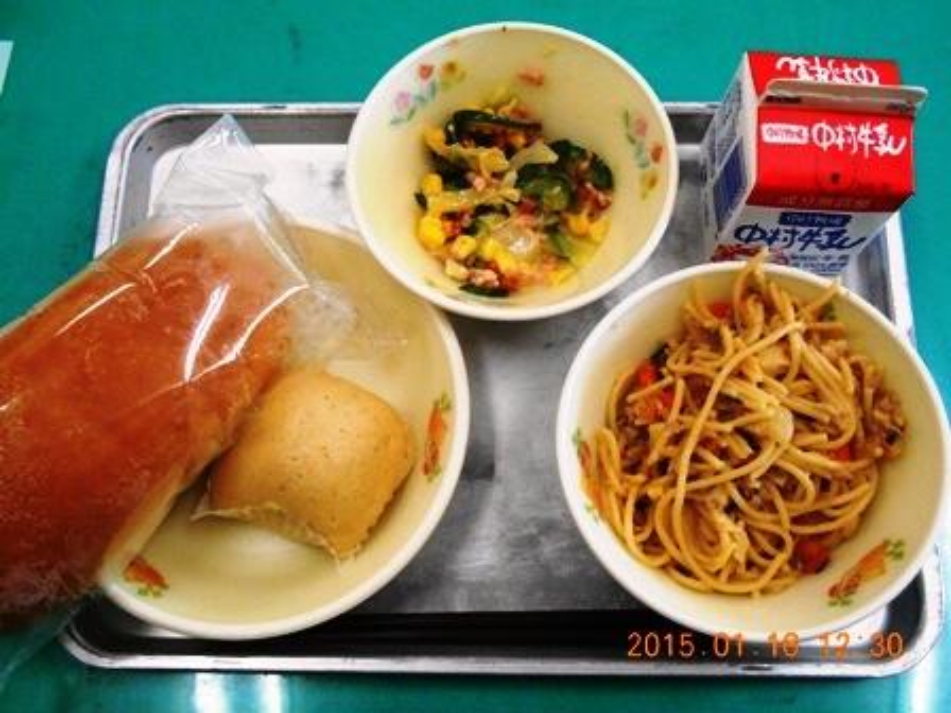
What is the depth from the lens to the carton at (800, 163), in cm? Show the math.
Edge pixels: (816, 54), (817, 274)
True size parallel to the image plane ≈ 8.7 cm
Size in pixels = √((817 - 816)² + (274 - 54)²) = 220 px
Focal length ≈ 1130 px
Distance from the camera = focal length × true size / size in pixels = 1130 × 8.7 / 220 = 44.7 cm
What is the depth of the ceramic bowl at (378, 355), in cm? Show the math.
Edge pixels: (356, 240), (148, 622)
True size parallel to the image plane ≈ 17.0 cm
Size in pixels = √((356 - 148)² + (622 - 240)²) = 435 px
Distance from the camera = focal length × true size / size in pixels = 1130 × 17.0 / 435 = 44.2 cm
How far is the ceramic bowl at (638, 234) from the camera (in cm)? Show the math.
Edge pixels: (345, 170), (678, 170)
True size parallel to the image plane ≈ 13.8 cm
Size in pixels = 678 - 345 = 333 px
Distance from the camera = focal length × true size / size in pixels = 1130 × 13.8 / 333 = 46.8 cm
